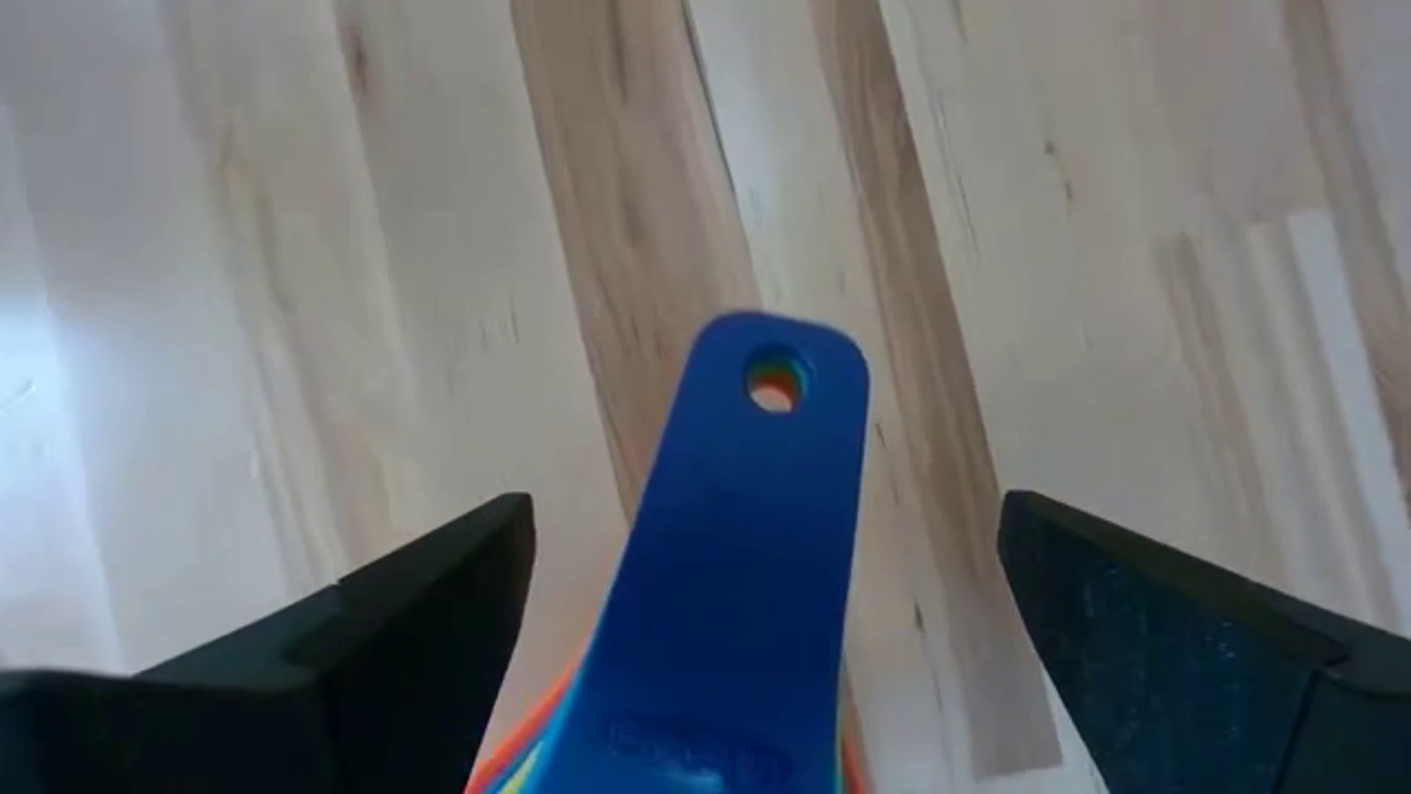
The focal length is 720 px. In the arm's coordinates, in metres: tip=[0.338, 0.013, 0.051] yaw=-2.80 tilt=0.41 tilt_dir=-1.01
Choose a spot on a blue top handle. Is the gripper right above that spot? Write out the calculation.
Blue top handle: pixel (766, 539)
Spot straight below the gripper: (776, 528)
Offset right in the picture ≈ -0.001 m
Offset up in the picture ≈ -0.001 m
Picture right, in the arm's axes = (cos(yaw), sin(yaw)) = (cos(-2.80), sin(-2.80)) = (-0.942, -0.335)
Picture up, in the arm's axes = (-sin(yaw), cos(yaw)) = (0.335, -0.942)
Move = offset right * picture right + offset up * picture up = -0.001 * (-0.942, -0.335) + (-0.001) * (0.335, -0.942) = (0.001, 0.001) m
Target = tip + move = (0.338, 0.013) + (0.001, 0.001) = (0.339, 0.014) m
Distance to move = sqrt(0.001^2 + 0.001^2) = 0.001 m
Lined up (within 0.02 m)? 0.001 < 0.02, so yes
